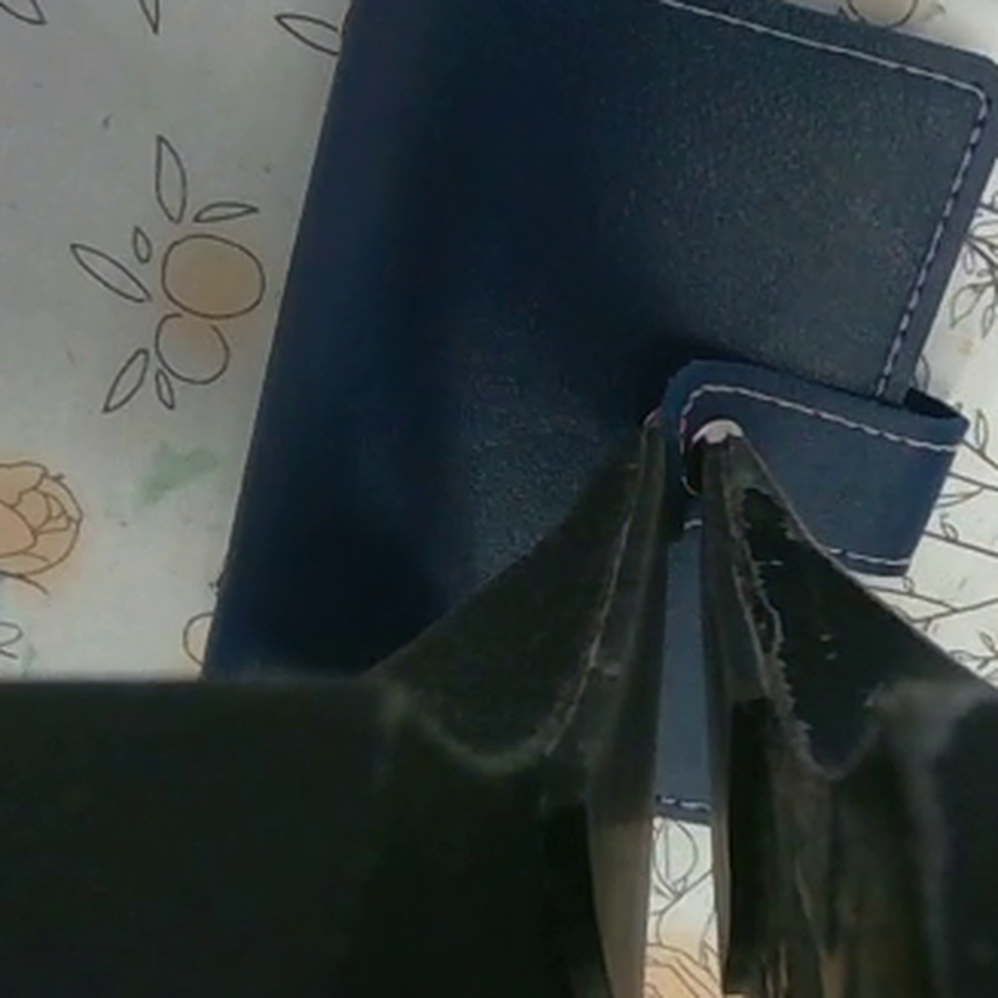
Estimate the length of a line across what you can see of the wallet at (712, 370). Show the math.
Physical size ≈ 8.2 cm
Edge pixels: (289, 279), (963, 424)
Size in pixels = √((963 − 289)² + (424 − 279)²) = 689 px
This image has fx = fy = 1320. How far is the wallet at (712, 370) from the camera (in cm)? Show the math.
Distance from the camera = focal length × physical size ÷ size in pixels = 1320 × 8.2 ÷ 689 = 15.7 cm
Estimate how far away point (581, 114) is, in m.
0.147
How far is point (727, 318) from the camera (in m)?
0.153
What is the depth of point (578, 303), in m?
0.152
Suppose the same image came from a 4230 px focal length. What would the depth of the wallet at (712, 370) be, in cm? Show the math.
Distance from the camera = focal length × physical size ÷ size in pixels = 4230 × 8.2 ÷ 689 = 50.3 cm
